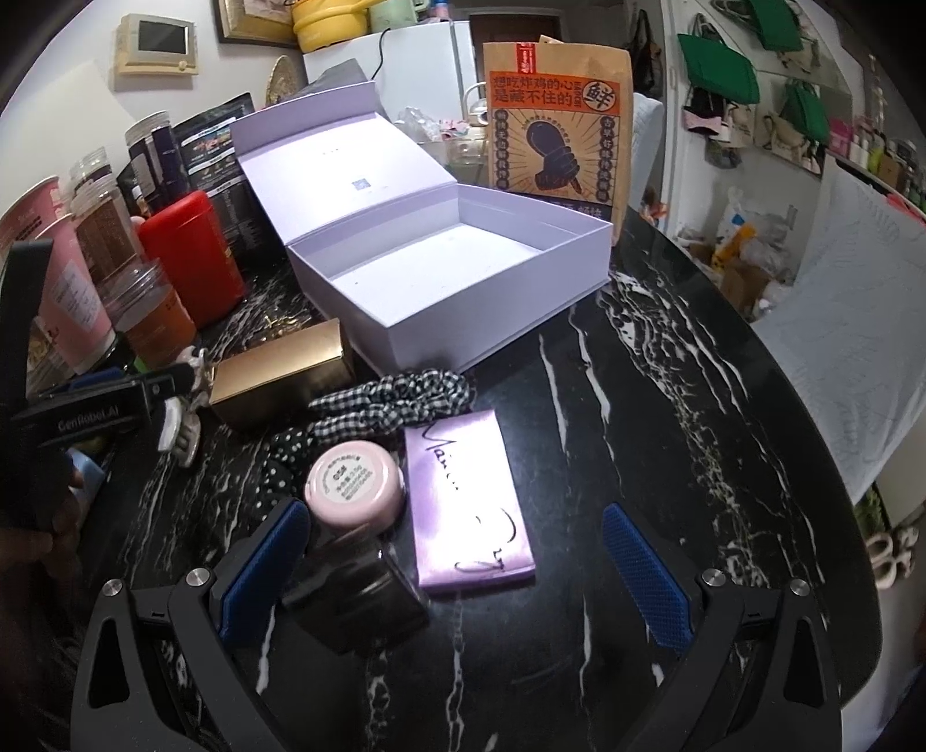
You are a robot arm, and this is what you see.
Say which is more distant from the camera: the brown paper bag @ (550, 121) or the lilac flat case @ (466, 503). the brown paper bag
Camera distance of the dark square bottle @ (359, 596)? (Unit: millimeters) Roughly 110 mm.
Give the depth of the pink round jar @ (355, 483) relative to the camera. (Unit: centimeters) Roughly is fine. It's about 16 cm away.
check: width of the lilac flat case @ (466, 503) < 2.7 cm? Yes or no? No
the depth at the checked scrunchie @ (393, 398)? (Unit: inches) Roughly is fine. The depth is 8 in.
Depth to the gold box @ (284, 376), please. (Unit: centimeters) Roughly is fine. About 20 cm.
